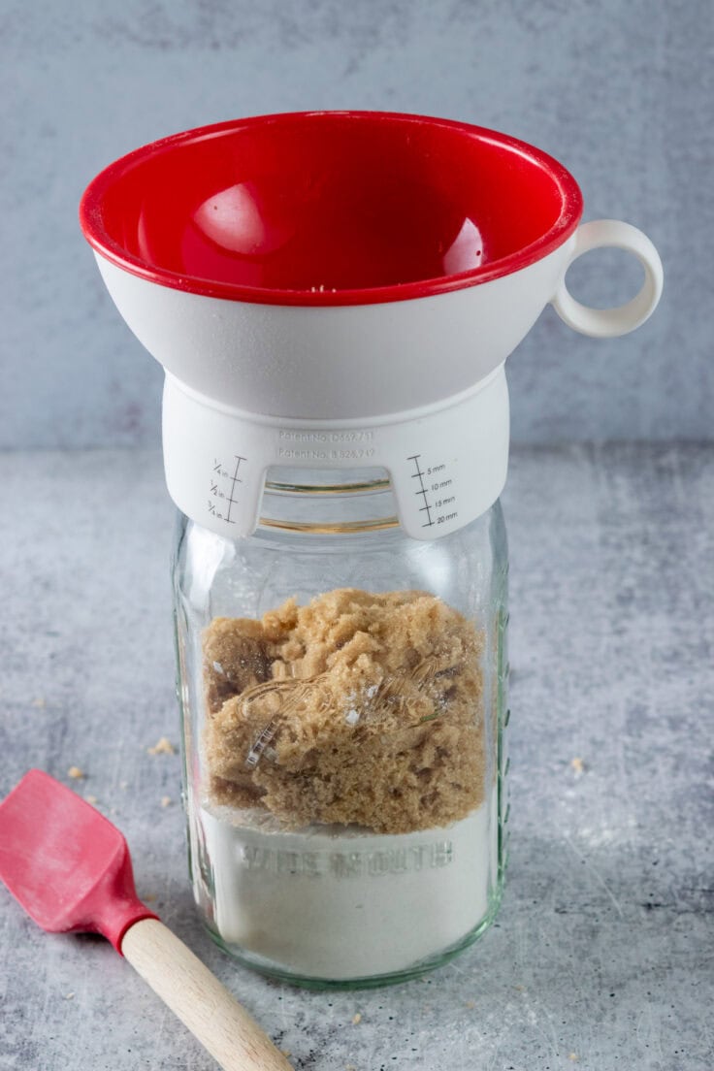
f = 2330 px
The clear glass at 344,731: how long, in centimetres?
15.1 cm
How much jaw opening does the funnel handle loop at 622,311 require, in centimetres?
3.3 cm
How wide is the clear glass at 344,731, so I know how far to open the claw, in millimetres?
94 mm
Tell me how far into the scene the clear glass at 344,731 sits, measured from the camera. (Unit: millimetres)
669 mm
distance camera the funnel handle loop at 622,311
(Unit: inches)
25.8 in
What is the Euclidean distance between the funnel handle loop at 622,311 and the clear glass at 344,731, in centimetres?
14.3 cm
